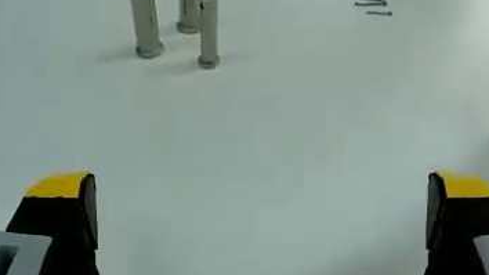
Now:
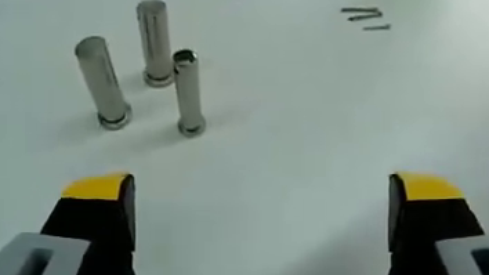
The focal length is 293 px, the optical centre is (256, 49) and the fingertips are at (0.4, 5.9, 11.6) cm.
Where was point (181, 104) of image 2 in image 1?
[202, 40]
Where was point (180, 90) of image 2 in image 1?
[202, 30]
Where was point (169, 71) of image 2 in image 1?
[197, 22]
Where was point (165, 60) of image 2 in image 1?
[195, 13]
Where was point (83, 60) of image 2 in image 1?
out of view
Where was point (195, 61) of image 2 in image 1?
[217, 2]
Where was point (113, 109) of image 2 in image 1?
[149, 45]
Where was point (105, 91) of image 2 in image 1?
[146, 29]
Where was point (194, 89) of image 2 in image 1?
[214, 25]
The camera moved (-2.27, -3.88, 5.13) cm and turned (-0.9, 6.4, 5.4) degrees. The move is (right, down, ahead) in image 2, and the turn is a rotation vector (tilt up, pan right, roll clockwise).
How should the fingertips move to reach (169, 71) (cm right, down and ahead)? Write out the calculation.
Match in image 1: (197, 22)
Lens distortion: small
Corrected for the turn = (197, 22) rotated by (0.9, -6.4, -5.4) degrees = (159, 24)
Parallax in y = 24 - 71 = -47 px
Pixels from centre = 24 - 49 = -25 px
Depth = (focal length * move down - pixels from centre * move ahead) / parallax = (293 * (-3.88) - (-25) * 5.13) / (-47) = (-1136.84 - (-128.25)) / (-47) = -1008.59 / (-47) = 21.5 cm
Right of the camera: about -6.6 cm
Down from the camera: about 1.6 cm
From the fingertips = (right, down, depth) - fingertips = (-6.6, 1.6, 21.5) - (0.4, 5.9, 11.6) = (-7.0, -4.3, 9.9) cm
If I closed now, would that point be between the fingertips? no
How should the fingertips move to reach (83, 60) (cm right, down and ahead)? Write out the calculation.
Match in image 1: out of view, so can't triangulate
Depth: about 13.8 cm
Right of the camera: about -9.3 cm
Down from the camera: about 0.6 cm
From the fingertips = (right, down, depth) - fingertips = (-9.3, 0.6, 13.8) - (0.4, 5.9, 11.6) = (-9.7, -5.3, 2.2) cm
If I closed now, would that point be between the fingertips? no
